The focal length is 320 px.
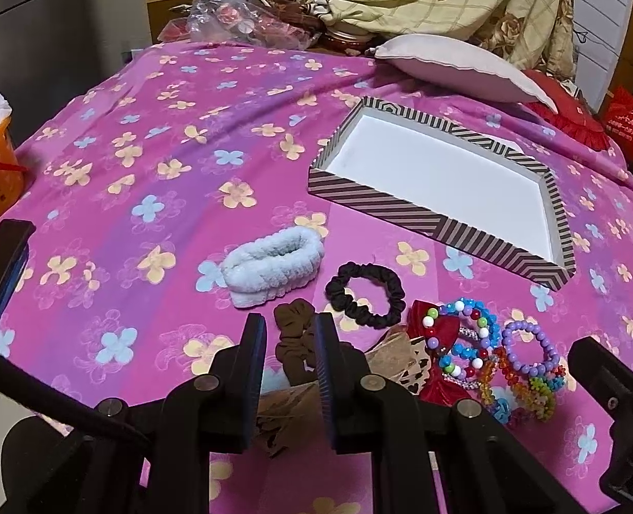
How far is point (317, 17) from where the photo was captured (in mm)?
749

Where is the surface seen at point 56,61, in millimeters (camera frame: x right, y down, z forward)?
(-1029, -779, 754)

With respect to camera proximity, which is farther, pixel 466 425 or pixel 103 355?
pixel 103 355

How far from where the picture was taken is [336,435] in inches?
2.71

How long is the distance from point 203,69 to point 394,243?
572mm

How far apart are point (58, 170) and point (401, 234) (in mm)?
497

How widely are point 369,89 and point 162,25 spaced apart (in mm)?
1141

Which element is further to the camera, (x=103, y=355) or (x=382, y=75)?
(x=382, y=75)

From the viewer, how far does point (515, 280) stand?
30.5cm

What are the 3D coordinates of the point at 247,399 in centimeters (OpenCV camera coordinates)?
(-1.8, 3.9, 7.8)

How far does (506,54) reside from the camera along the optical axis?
2.603ft

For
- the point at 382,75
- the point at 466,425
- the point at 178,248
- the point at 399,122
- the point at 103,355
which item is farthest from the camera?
the point at 382,75

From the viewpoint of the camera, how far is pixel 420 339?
0.741 ft

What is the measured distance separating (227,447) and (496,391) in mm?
255

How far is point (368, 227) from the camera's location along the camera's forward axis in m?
0.33

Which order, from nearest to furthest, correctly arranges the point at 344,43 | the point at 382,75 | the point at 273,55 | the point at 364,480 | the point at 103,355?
the point at 364,480, the point at 103,355, the point at 382,75, the point at 273,55, the point at 344,43

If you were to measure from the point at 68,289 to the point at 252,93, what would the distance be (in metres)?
0.45

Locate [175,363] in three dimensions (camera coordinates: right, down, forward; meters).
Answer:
(-0.110, 0.086, 0.224)

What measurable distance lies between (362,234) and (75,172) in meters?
0.38

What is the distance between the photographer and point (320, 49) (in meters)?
0.81

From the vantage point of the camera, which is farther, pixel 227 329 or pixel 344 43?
pixel 344 43

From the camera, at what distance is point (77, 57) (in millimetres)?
855

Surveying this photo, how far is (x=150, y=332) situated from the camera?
237 millimetres
